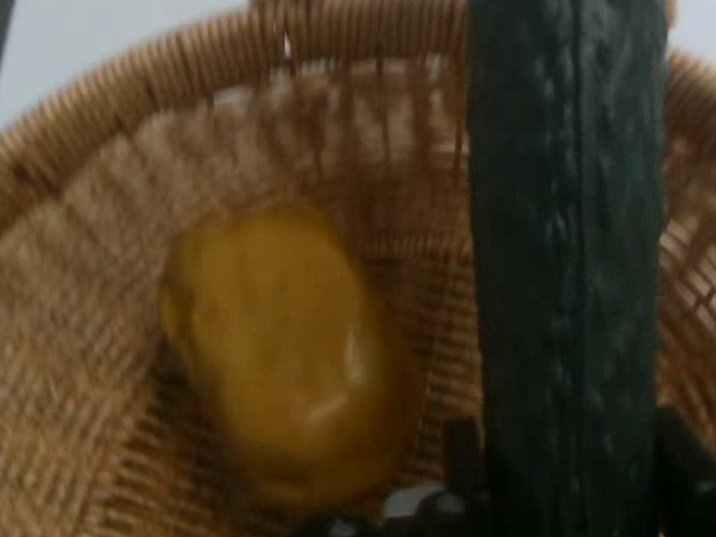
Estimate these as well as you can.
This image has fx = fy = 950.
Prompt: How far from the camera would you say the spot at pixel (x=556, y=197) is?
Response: 132 millimeters

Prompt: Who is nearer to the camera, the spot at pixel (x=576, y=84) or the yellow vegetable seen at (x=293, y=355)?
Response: The spot at pixel (x=576, y=84)

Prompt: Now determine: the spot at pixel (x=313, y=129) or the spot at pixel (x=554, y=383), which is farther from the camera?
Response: The spot at pixel (x=313, y=129)

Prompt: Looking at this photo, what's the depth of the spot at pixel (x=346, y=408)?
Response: 234 millimeters

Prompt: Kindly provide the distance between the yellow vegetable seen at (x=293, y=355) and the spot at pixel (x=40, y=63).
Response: 180 millimeters

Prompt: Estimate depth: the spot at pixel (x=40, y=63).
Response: 355 millimeters

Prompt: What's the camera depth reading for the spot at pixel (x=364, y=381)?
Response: 236 millimeters

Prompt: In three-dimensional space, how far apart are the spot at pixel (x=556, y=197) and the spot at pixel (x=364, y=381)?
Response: 114 millimeters

